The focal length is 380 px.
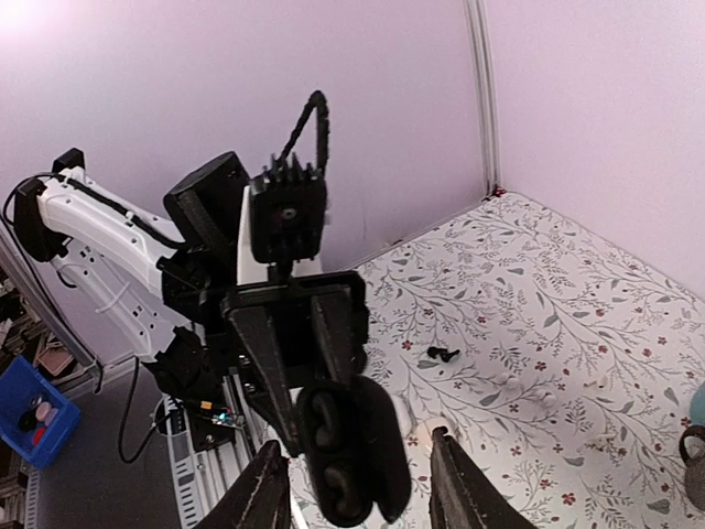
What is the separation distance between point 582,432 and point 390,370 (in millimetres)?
289

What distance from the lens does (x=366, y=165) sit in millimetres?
742

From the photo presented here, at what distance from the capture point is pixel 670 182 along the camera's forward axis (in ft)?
1.488

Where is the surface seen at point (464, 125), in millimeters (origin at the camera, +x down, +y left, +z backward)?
(-313, -253, -797)

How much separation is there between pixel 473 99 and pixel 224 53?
0.545 metres

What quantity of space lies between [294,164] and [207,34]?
0.508 m

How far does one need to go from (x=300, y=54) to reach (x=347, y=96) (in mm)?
122

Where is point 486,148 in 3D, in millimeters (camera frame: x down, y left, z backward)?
(-275, -320, -842)

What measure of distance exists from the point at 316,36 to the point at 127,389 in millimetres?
745

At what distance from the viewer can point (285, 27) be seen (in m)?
0.543

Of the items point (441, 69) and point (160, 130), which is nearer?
point (160, 130)

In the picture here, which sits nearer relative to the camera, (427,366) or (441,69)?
(427,366)

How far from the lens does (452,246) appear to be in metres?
0.741

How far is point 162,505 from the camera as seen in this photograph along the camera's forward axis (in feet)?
1.368

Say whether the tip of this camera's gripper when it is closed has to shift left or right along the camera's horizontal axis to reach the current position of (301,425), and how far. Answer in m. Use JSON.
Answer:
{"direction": "left", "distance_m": 0.023}

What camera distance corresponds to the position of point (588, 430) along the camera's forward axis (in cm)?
38.1

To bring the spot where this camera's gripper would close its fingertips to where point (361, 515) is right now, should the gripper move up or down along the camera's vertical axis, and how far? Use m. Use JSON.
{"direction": "down", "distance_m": 0.052}

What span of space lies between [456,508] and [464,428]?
418mm

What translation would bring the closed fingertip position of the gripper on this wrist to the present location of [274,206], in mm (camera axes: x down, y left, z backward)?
(-77, 36, -69)

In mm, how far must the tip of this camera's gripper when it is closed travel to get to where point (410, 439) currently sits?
402

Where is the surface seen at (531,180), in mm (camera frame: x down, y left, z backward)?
(-186, -405, -778)

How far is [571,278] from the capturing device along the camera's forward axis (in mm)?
588

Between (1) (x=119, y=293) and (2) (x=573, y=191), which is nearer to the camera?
(1) (x=119, y=293)

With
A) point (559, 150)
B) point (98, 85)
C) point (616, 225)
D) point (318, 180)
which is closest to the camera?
point (318, 180)

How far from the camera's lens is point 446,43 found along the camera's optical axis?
681 millimetres

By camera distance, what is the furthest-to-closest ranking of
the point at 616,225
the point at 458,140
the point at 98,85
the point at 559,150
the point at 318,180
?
the point at 458,140, the point at 559,150, the point at 616,225, the point at 98,85, the point at 318,180

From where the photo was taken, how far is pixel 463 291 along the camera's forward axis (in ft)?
2.084
